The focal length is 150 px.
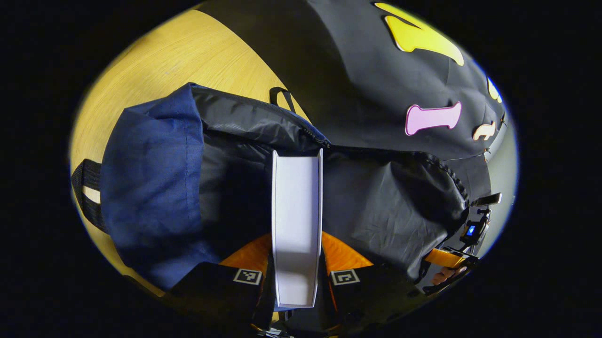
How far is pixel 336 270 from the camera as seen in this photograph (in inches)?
2.81

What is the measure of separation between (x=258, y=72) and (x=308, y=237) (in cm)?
35.1

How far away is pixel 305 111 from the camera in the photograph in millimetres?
496

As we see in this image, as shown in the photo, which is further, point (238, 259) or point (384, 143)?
point (384, 143)

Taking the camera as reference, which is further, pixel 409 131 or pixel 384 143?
pixel 384 143

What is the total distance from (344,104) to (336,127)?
5.86 inches

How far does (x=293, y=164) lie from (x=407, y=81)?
42.8 centimetres

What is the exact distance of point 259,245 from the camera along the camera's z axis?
108 mm

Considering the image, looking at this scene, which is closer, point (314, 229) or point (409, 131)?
point (314, 229)

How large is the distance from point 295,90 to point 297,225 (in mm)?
427

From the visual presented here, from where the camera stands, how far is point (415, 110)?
1.125ft

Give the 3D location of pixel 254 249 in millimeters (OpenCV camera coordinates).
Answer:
(-37, 72, 101)

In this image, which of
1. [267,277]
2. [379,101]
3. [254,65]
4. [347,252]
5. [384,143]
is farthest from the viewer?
[384,143]

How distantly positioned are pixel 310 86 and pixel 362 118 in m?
0.228

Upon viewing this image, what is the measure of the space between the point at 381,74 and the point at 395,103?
0.134 metres

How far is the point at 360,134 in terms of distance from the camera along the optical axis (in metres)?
0.559

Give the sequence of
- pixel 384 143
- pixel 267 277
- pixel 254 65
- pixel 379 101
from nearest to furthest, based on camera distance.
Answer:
pixel 267 277, pixel 254 65, pixel 379 101, pixel 384 143

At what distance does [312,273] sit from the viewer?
0.316ft

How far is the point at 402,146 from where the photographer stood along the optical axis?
550 millimetres

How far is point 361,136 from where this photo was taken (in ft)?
1.886

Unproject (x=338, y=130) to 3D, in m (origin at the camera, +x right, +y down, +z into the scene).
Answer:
(0.158, -0.184, 0.572)

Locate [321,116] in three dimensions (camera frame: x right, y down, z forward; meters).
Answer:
(0.078, -0.222, 0.506)

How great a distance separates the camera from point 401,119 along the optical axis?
40.1 centimetres
